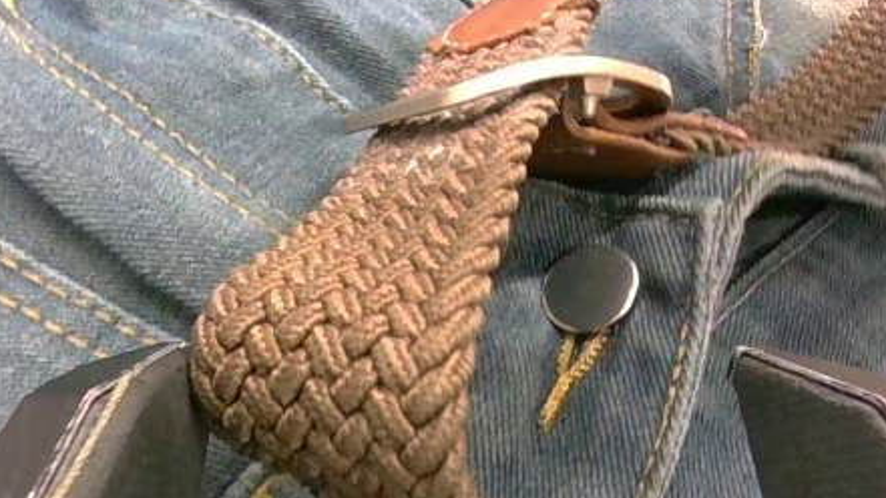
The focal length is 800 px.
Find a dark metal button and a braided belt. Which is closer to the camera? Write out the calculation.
Dark metal button: pixel (591, 286), depth ≈ 13.5 cm
Braided belt: pixel (336, 346), depth ≈ 8.3 cm
Comparison: 8.3 < 13.5
Closer: braided belt
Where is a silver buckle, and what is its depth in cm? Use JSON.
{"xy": [591, 71], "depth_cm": 11.7}
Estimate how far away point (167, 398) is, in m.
0.08
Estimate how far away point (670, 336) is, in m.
0.13
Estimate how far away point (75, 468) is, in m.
0.07
